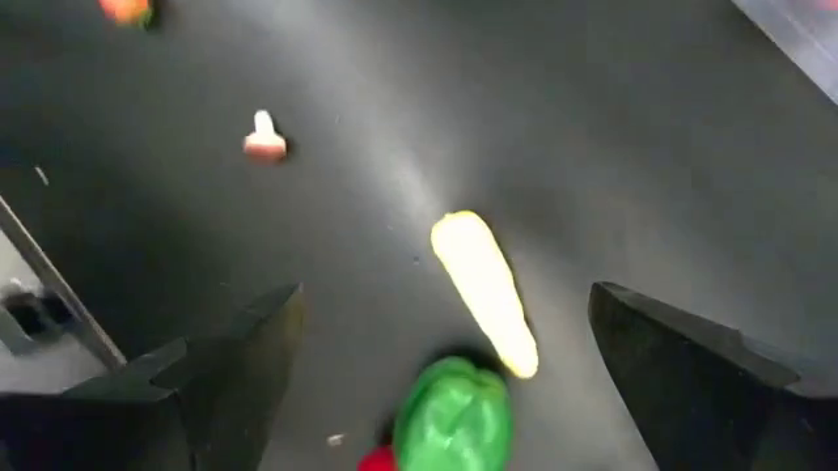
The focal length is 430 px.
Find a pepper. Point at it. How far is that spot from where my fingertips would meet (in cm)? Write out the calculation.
Where the fingertips would meet: at (458, 307), depth ≈ 10.9 cm
Pepper: at (452, 431), depth ≈ 26.9 cm
Forward = object depth − fingertip depth = 26.9 − 10.9 = 16.0 cm
Right of the fingertips ≈ 1.2 cm
Down from the fingertips ≈ 10.6 cm
Straight-line distance = √(forward² + right² + down²) = √(16.0² + 1.2² + 10.6²) = 19.2 cm
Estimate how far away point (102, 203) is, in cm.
38.3
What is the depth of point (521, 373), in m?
0.297
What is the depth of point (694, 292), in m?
0.288
